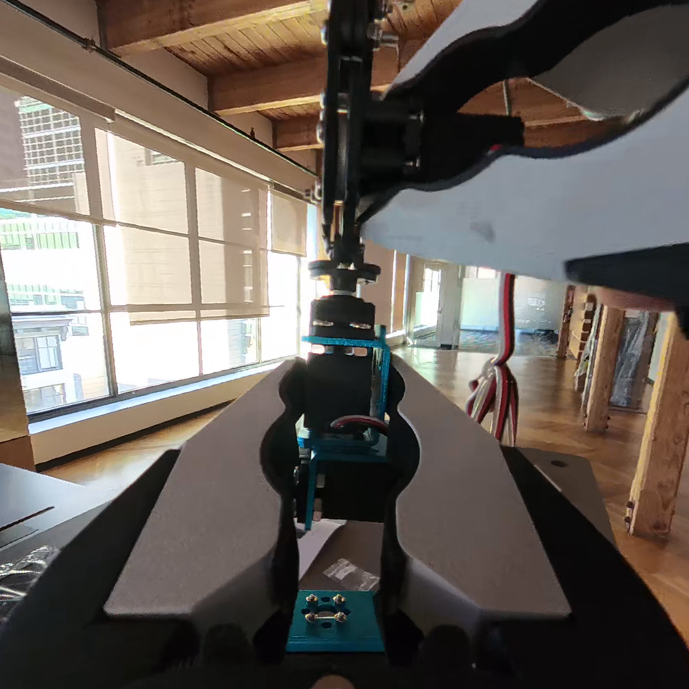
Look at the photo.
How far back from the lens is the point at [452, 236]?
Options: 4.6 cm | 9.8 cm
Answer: 9.8 cm
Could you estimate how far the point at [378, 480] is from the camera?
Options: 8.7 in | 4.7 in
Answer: 4.7 in
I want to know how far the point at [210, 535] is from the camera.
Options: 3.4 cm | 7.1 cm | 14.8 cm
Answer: 7.1 cm
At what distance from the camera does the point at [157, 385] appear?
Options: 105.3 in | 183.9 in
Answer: 183.9 in
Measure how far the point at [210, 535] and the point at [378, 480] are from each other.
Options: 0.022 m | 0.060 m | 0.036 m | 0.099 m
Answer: 0.060 m
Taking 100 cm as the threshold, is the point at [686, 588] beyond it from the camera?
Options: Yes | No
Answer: Yes
